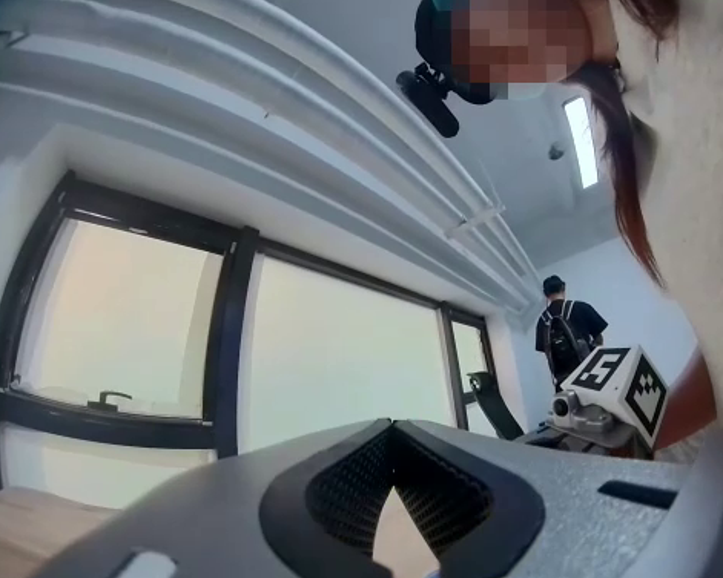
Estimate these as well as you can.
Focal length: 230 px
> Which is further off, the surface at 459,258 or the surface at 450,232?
surface at 459,258
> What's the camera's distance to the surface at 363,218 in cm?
129
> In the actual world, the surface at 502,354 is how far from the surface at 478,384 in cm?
119
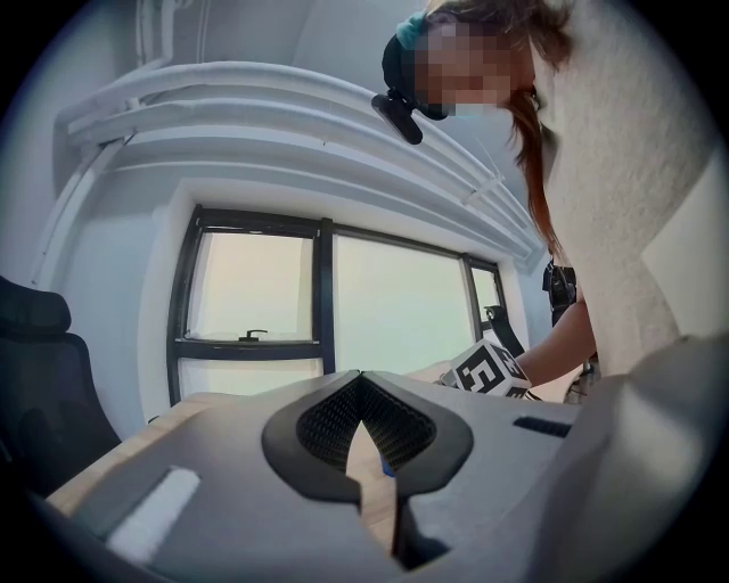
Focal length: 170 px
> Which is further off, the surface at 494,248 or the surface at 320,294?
surface at 494,248
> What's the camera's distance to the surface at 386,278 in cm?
140
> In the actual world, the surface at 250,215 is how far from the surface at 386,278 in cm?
112
